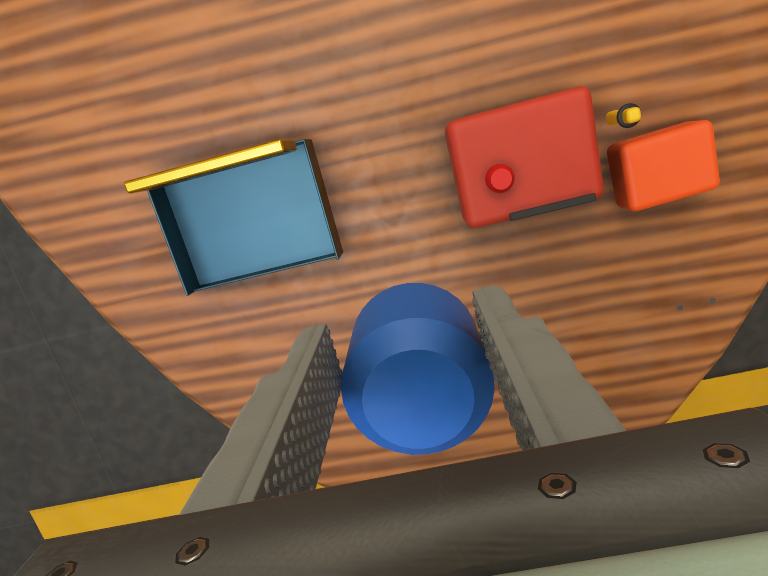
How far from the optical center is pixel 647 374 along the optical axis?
1.954 feet

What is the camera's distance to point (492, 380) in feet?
0.582

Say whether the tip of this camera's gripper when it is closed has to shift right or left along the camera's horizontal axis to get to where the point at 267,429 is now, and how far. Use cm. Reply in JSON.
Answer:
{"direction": "left", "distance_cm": 3.6}

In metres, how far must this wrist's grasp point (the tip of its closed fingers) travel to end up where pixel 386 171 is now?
0.388

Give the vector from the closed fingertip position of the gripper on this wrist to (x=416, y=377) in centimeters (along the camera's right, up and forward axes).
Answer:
(0.3, -1.3, -1.5)

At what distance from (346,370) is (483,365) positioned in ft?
0.160

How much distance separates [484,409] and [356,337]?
53 mm

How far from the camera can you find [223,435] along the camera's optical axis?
1555mm

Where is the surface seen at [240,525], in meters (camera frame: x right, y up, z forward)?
(-0.021, -0.034, 0.071)

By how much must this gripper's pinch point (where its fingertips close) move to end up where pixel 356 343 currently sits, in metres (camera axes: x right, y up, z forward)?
(-0.018, -0.002, -0.007)

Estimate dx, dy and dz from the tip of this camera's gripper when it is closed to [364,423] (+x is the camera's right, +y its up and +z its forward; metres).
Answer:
(-0.015, -0.031, -0.006)

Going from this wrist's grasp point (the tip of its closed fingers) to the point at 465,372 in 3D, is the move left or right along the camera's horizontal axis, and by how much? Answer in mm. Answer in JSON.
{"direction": "right", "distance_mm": 20}

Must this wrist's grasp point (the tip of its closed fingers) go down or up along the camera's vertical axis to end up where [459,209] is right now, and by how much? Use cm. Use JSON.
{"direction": "up", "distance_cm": 10.6}

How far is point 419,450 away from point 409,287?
0.065 meters

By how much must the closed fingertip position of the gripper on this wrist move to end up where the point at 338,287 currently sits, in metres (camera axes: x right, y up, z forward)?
(-0.062, 0.019, 0.399)

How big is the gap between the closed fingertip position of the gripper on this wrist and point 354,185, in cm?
39.1

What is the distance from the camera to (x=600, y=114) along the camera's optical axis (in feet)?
1.697

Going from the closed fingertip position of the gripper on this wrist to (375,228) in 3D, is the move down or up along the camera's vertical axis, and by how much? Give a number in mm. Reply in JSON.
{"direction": "up", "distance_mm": 86}

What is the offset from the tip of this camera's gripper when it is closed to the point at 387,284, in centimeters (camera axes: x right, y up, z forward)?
(-0.4, 2.2, 39.5)

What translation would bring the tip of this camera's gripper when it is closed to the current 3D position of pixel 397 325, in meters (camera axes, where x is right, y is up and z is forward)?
(-0.003, 0.005, -0.013)
